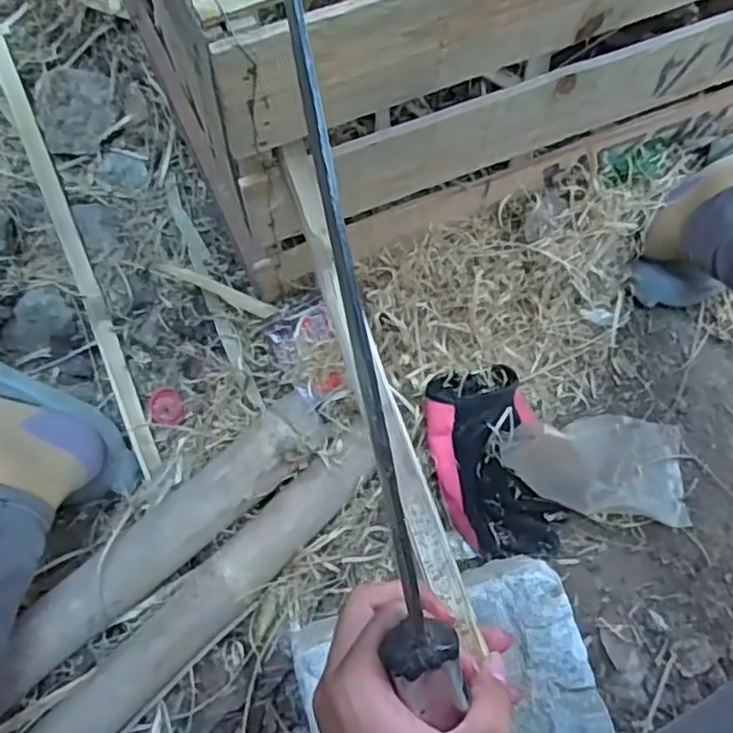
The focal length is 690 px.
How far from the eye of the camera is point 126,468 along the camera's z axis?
2.012ft

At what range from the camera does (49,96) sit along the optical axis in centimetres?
67.7

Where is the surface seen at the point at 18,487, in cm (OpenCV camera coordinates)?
(-25.6, 8.9, 51.1)

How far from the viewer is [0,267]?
0.663 meters

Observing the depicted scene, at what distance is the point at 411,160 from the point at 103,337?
0.334 meters

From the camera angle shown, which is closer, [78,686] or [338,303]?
[338,303]

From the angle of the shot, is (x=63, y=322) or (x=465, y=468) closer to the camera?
(x=465, y=468)

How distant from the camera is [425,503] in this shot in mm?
361

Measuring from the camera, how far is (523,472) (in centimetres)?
58.5

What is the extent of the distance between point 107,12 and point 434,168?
1.437 feet

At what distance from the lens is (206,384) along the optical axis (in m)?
0.629

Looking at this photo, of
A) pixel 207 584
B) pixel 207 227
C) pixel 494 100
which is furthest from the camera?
pixel 207 227

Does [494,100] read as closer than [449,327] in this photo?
Yes

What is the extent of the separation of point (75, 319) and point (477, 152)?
39.4 cm

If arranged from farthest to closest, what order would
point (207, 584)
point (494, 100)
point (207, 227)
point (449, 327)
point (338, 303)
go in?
1. point (207, 227)
2. point (449, 327)
3. point (207, 584)
4. point (494, 100)
5. point (338, 303)

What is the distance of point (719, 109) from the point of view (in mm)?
659

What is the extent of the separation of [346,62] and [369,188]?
136 millimetres

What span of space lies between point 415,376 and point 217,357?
185mm

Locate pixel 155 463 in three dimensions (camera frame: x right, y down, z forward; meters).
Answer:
(-0.190, 0.087, 0.628)

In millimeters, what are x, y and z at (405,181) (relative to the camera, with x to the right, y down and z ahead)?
(30, -141, 528)

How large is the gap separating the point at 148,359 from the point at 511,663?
1.348 feet

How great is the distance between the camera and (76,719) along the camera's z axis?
20.76 inches

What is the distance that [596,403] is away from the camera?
640 millimetres
